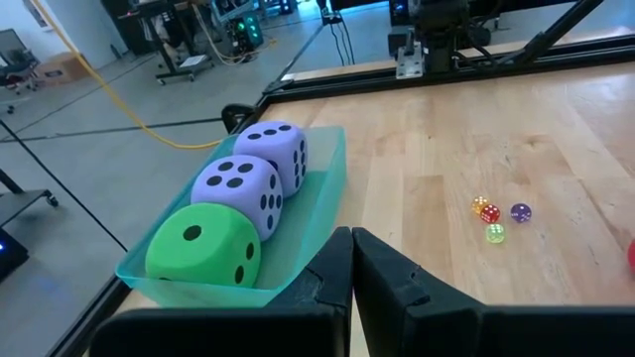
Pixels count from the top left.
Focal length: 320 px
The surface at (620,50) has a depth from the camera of 52 centimetres.
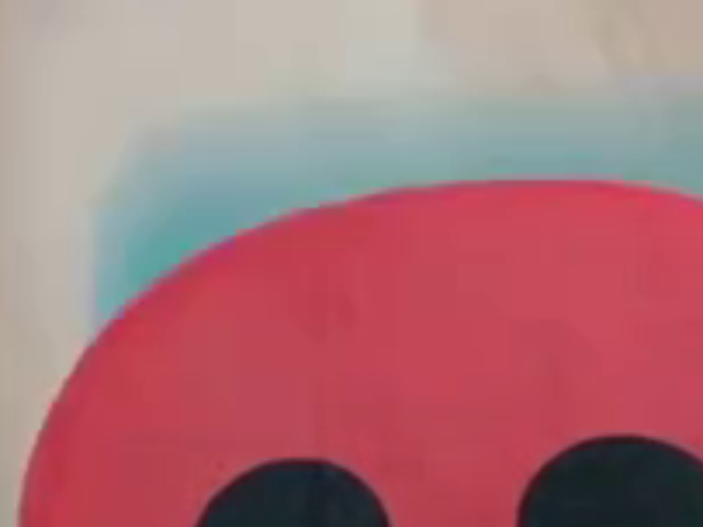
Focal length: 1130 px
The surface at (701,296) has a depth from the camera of 10 centimetres.
